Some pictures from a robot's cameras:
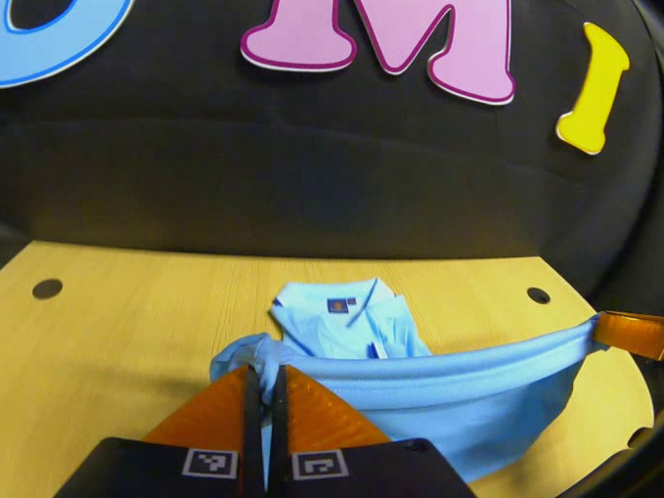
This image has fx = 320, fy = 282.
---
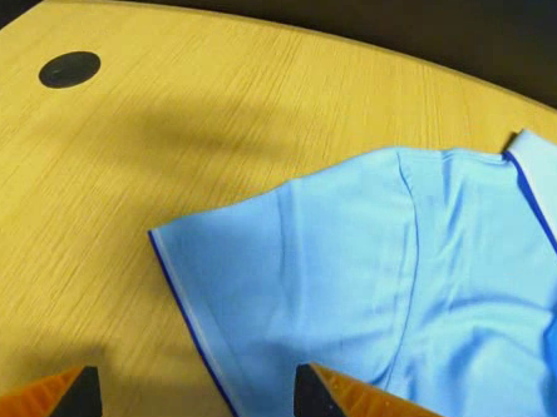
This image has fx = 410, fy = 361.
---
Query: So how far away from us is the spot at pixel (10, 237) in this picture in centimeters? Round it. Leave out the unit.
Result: 20
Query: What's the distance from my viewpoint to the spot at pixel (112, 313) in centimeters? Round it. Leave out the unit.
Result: 19
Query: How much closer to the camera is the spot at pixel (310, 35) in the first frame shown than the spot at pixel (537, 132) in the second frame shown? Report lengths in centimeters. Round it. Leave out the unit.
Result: 6
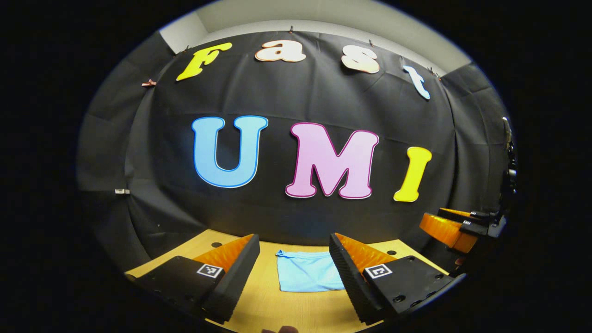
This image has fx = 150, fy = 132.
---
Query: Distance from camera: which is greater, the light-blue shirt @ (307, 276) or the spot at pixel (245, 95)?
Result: spot at pixel (245, 95)
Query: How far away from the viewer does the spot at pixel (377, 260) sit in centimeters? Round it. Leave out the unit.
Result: 7
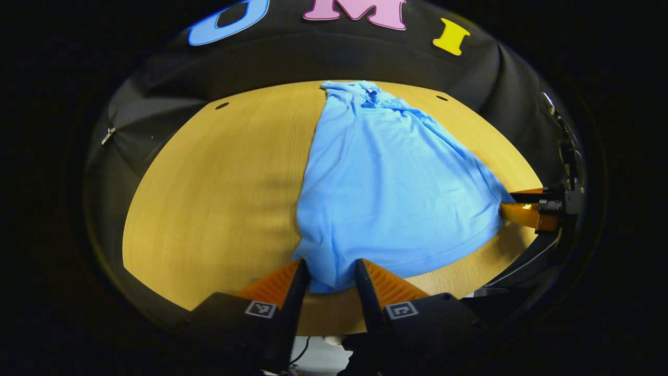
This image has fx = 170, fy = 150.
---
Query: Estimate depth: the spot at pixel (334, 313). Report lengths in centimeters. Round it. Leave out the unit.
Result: 11
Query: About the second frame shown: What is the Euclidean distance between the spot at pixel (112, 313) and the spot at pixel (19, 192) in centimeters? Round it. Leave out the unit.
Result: 12
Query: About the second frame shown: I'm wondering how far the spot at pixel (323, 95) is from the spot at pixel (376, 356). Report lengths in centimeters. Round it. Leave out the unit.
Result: 22
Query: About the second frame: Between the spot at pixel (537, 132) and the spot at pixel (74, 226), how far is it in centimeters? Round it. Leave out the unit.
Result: 39
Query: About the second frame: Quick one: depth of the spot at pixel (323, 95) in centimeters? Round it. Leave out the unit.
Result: 30
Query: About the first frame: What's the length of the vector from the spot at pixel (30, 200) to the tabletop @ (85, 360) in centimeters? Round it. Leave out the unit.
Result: 32
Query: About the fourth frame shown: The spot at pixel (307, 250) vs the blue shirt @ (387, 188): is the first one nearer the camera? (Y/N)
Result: Y
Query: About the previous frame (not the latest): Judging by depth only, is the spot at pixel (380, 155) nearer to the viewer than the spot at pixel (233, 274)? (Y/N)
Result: N
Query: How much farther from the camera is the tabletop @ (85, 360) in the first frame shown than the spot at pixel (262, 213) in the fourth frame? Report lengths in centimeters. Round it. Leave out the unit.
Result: 8
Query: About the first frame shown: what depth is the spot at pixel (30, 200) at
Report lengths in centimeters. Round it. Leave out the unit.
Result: 32
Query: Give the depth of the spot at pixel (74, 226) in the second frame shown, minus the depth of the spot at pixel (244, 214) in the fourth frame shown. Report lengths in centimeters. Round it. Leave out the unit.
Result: 3
